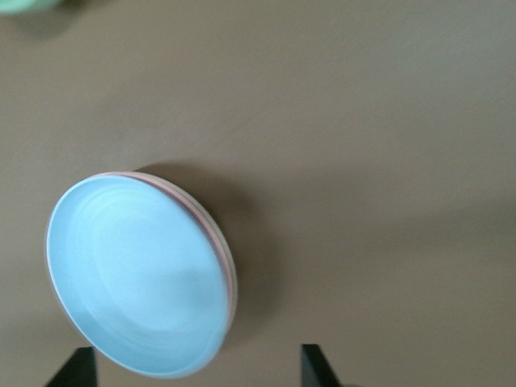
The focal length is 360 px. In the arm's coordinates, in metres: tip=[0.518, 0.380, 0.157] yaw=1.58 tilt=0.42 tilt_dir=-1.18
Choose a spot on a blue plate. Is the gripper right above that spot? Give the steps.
Blue plate: at (141, 268)
Going straight down, the gripper lands at: (278, 247)
Gap right in the picture ≈ -0.121 m
Gap up in the picture ≈ -0.026 m
Picture right, in the arm's axes = (cos(yaw), sin(yaw)) = (cos(1.58), sin(1.58)) = (-0.009, 1.000)
Picture up, in the arm's axes = (-sin(yaw), cos(yaw)) = (-1.000, -0.009)
Move = gap right × picture right + gap up × picture up = -0.121 × (-0.009, 1.000) + (-0.026) × (-1.000, -0.009) = (0.027, -0.121) m
Goal = tip + move = (0.518, 0.380) + (0.027, -0.121) = (0.545, 0.259) m
Length of the move = √(0.027² + (-0.121)²) = 0.124 m
Lined up (within 0.02 m)? 0.124 ≥ 0.02, so no
